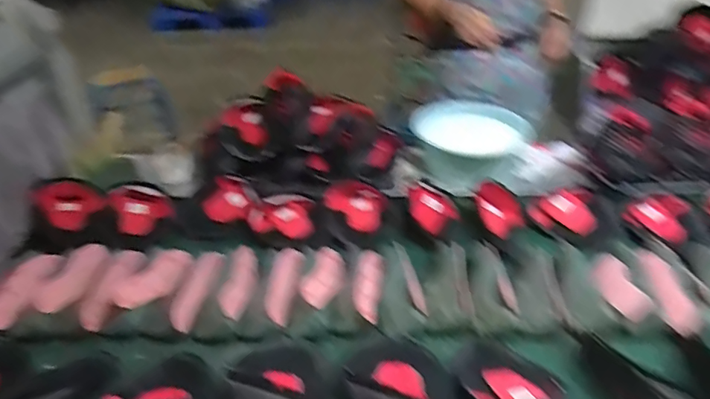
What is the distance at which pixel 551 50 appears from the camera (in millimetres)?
1579

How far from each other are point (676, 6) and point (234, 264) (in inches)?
68.14

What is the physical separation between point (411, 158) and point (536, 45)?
57.1 centimetres

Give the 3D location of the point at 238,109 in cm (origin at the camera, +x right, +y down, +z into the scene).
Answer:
(-33.5, -26.0, 147.0)

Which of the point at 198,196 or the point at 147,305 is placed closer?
the point at 147,305

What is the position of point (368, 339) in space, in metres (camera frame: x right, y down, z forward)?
(0.024, 0.256, 0.937)

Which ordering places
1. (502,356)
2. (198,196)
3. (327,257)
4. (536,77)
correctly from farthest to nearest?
(536,77)
(198,196)
(327,257)
(502,356)

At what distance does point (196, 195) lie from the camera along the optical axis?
1.280 m

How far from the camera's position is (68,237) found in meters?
1.237

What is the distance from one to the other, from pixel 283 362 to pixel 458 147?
76.8 centimetres

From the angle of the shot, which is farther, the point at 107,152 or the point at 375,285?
the point at 107,152

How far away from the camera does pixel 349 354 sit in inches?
36.11

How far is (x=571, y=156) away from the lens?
4.833 feet

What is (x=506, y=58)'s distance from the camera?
1.445 m

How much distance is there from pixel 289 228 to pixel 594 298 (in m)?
0.689

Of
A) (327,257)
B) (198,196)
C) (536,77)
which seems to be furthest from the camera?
(536,77)

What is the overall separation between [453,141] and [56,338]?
1026mm

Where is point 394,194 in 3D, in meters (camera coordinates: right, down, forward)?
(0.104, -0.013, 1.336)

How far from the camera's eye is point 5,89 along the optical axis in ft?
3.359

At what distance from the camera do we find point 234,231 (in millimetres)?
1227

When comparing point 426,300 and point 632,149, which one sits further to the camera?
point 632,149

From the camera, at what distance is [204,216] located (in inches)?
48.57

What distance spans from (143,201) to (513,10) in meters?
1.190
